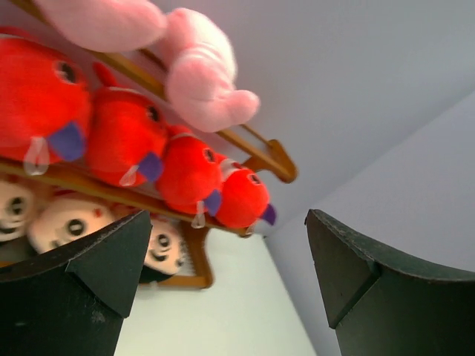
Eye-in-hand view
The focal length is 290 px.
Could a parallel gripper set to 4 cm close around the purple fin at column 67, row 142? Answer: yes
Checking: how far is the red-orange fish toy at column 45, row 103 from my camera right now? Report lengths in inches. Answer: ~9.6 in
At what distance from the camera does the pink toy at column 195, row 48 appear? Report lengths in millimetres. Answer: ~297 mm
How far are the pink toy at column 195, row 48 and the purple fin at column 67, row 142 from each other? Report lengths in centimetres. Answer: ~15.5 cm
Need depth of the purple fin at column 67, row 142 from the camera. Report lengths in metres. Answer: ~0.265 m
